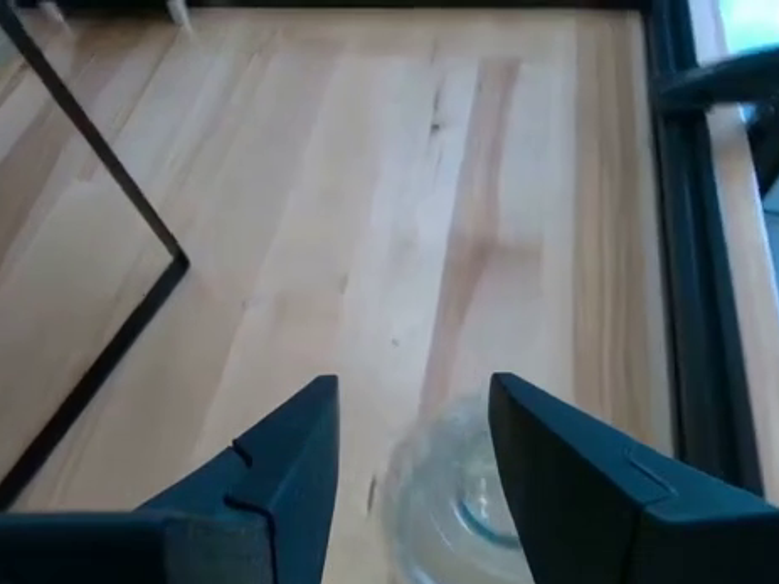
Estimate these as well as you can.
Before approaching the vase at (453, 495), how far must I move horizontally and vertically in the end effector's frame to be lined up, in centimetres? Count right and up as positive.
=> 2.0, -8.1
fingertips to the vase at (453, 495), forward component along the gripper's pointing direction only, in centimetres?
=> 6.7
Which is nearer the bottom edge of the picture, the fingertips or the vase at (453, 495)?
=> the vase at (453, 495)
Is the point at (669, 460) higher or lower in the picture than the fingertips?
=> lower
